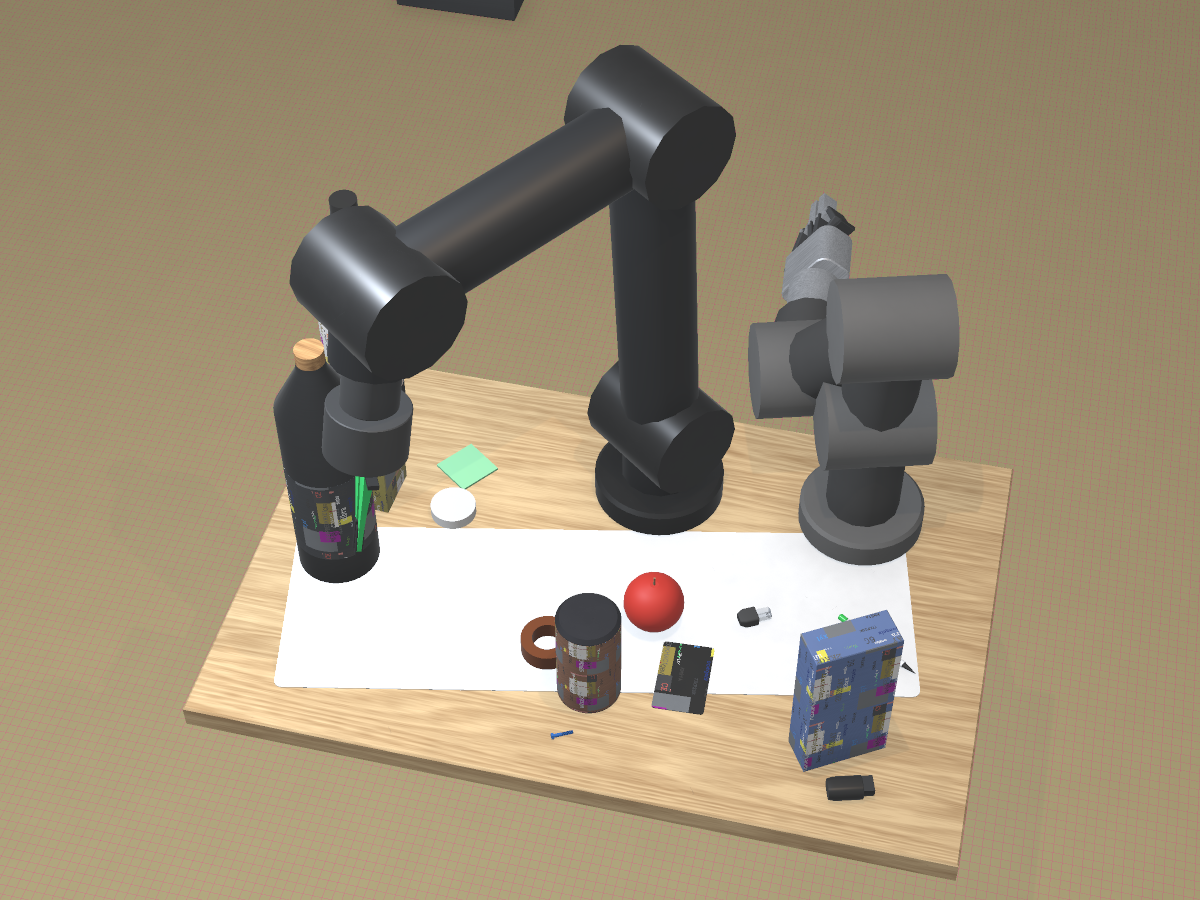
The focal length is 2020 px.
1. Which one is more distant from the lens: the surface at (393, 337) or the card at (683, 678)?
card at (683, 678)
2. Range to the surface at (227, 779)? Give it in m. Leave out the unit.
2.91
3. Depth of the cap at (453, 508) from the viewer? Give it in m. Leave out the unit.
2.23
4. How much further away from here is the surface at (735, 395) than the surface at (698, 478)? Give it in m. Leave out the unit.
1.24
5. Check whether the distance from the camera to the tile at (467, 467) exceeds 1 m. (Y/N)
Y.
6. farther from camera: the surface at (5, 208) or the surface at (96, 831)?
surface at (5, 208)
